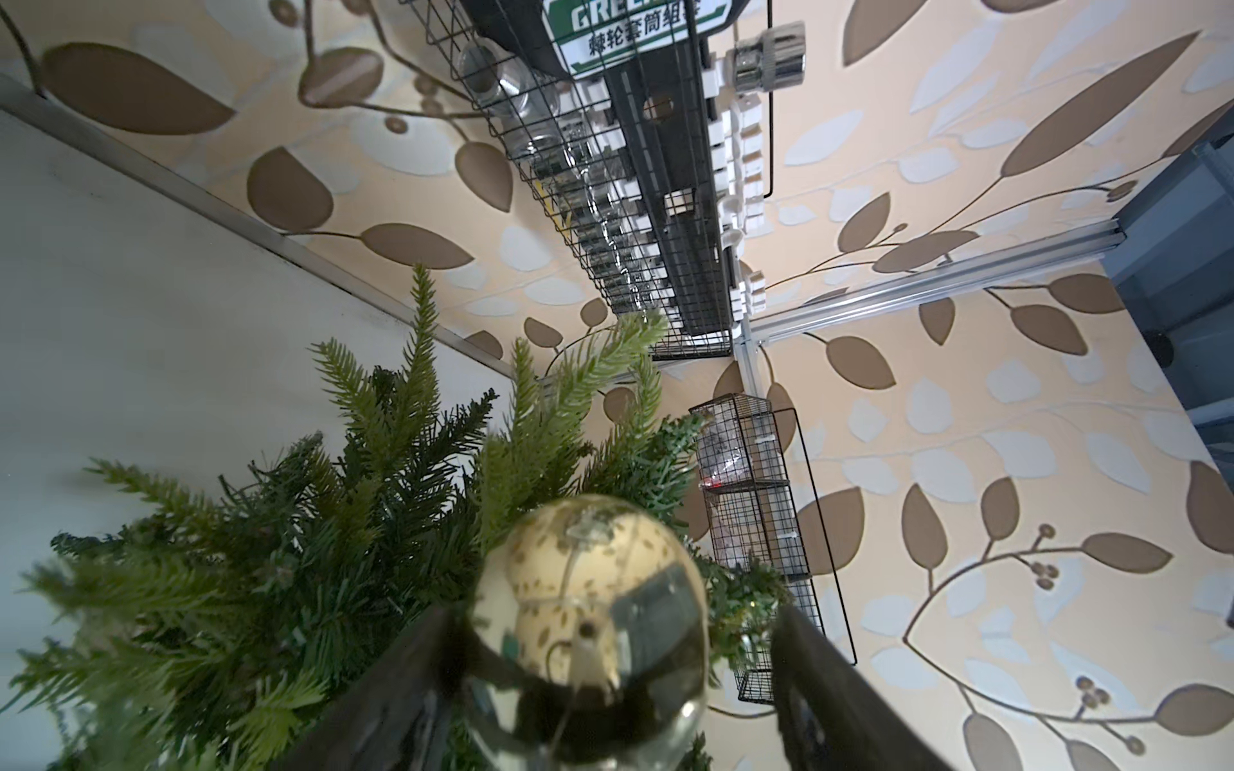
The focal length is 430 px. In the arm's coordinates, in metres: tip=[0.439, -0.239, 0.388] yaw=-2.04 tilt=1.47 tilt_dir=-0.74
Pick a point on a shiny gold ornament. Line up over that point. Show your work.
Shiny gold ornament: pixel (594, 620)
Going straight down, the gripper lands at: (258, 682)
Gap right in the image ≈ -0.028 m (as if seen from straight overhead; perspective puts the point's pixel right of the landing spot)
Gap up in the image ≈ -0.009 m (as if seen from straight overhead; perspective puts the point's pixel above the landing spot)
Image right, in the arm's axes = (cos(yaw), sin(yaw)) = (cos(-2.04), sin(-2.04)) = (-0.452, -0.892)
Image up, in the arm's axes = (-sin(yaw), cos(yaw)) = (0.892, -0.452)
Move = gap right * image right + gap up * image up = -0.028 * (-0.452, -0.892) + (-0.009) * (0.892, -0.452) = (0.005, 0.029) m
Goal = tip + move = (0.439, -0.239) + (0.005, 0.029) = (0.444, -0.210) m
Length of the move = sqrt(0.005^2 + 0.029^2) = 0.029 m
Lined up already (within 0.02 m)? 0.029 >= 0.02, so no
